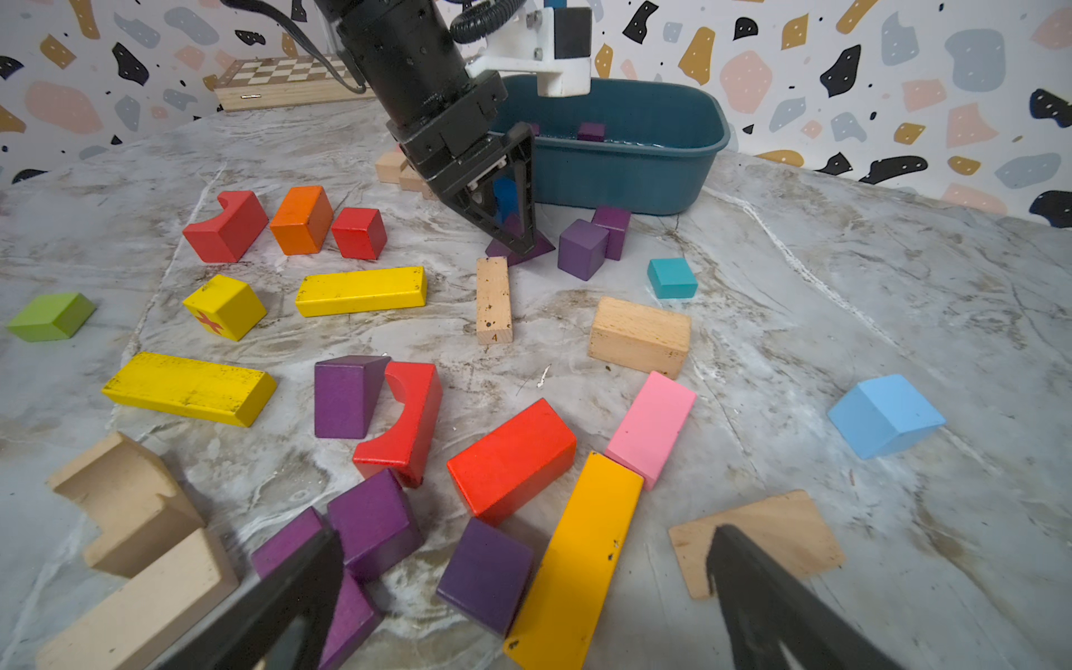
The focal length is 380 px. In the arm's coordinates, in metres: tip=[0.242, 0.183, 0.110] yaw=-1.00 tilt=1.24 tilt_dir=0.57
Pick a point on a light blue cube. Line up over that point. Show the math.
Light blue cube: at (884, 413)
Going straight down, the gripper lands at: (533, 616)
Offset right in the image ≈ 0.182 m
Offset up in the image ≈ 0.079 m
Image right, in the arm's axes = (cos(yaw), sin(yaw)) = (cos(-1.00), sin(-1.00)) = (0.540, -0.841)
Image up, in the arm's axes = (-sin(yaw), cos(yaw)) = (0.841, 0.540)
Move = offset right × image right + offset up × image up = 0.182 × (0.540, -0.841) + 0.079 × (0.841, 0.540) = (0.165, -0.110) m
Goal = tip + move = (0.242, 0.183) + (0.165, -0.110) = (0.407, 0.073) m
Length of the move = √(0.165² + (-0.110)²) = 0.198 m
Lined up to begin with (within 0.02 m)? 0.198 ≥ 0.02, so no
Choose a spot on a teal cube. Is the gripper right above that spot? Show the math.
Teal cube: at (672, 277)
Going straight down, the gripper lands at: (533, 616)
Offset right in the image ≈ 0.106 m
Offset up in the image ≈ 0.199 m
Image right, in the arm's axes = (cos(yaw), sin(yaw)) = (cos(-1.00), sin(-1.00)) = (0.540, -0.841)
Image up, in the arm's axes = (-sin(yaw), cos(yaw)) = (0.841, 0.540)
Move = offset right × image right + offset up × image up = 0.106 × (0.540, -0.841) + 0.199 × (0.841, 0.540) = (0.225, 0.018) m
Goal = tip + move = (0.242, 0.183) + (0.225, 0.018) = (0.467, 0.201) m
Length of the move = √(0.225² + 0.018²) = 0.226 m
Lined up (within 0.02 m)? 0.226 ≥ 0.02, so no
